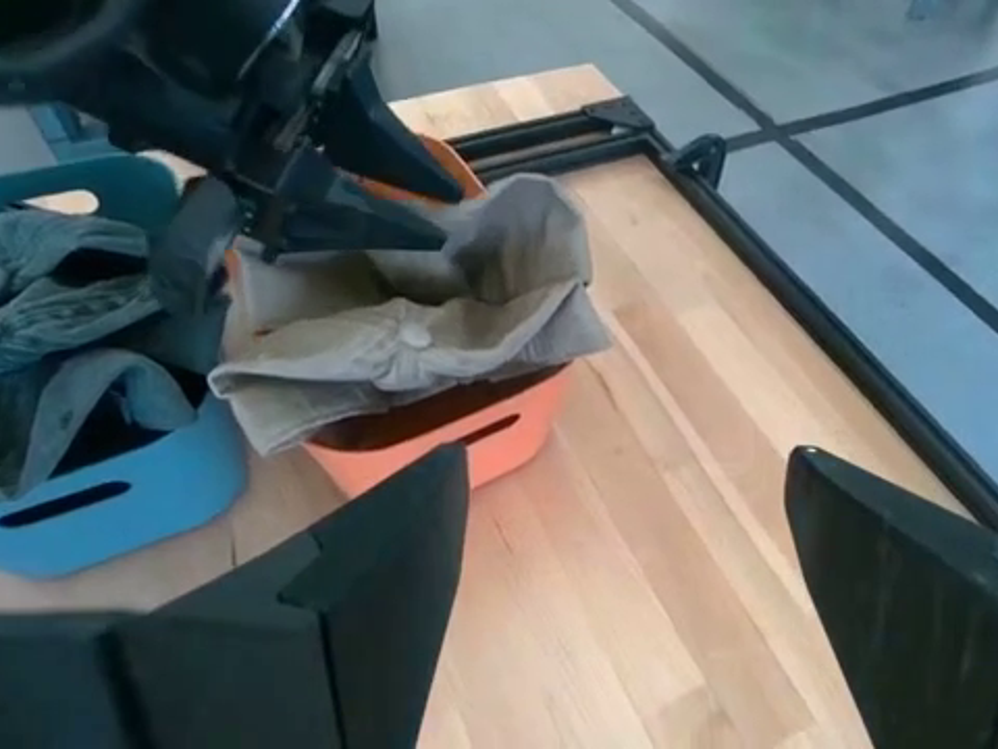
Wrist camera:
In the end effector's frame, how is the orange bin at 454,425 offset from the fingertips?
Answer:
7.7 cm left; 10.7 cm down; 25.1 cm forward.
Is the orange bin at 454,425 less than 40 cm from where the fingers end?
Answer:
Yep.
